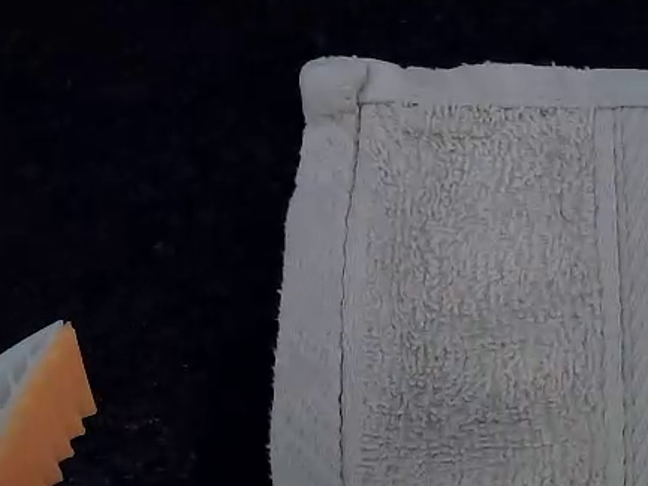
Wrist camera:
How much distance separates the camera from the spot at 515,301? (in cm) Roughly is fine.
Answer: Around 16 cm.
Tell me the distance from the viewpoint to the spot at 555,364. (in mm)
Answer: Around 154 mm.
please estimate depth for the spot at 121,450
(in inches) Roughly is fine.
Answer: Around 6 in.
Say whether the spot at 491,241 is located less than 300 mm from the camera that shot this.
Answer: Yes.
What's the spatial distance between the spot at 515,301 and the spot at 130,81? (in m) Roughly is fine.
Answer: Around 0.09 m.
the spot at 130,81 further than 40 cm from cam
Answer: No.
